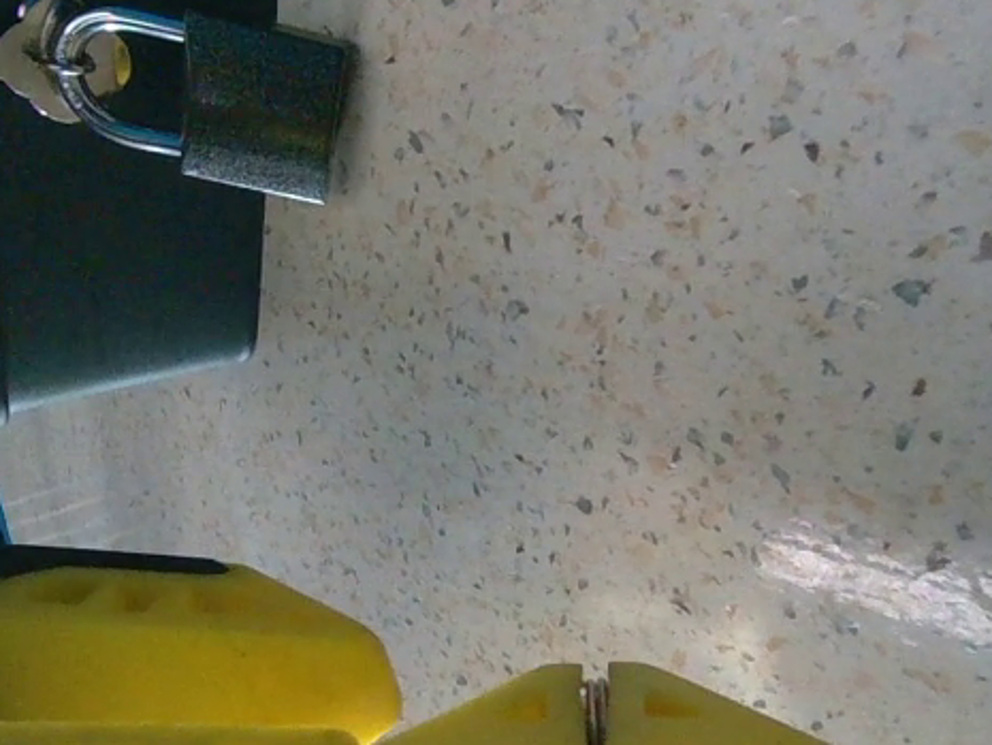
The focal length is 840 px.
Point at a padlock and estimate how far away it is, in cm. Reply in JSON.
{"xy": [265, 92], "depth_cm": 15.5}
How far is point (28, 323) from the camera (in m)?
0.176
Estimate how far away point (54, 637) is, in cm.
11.7
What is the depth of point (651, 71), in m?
0.117
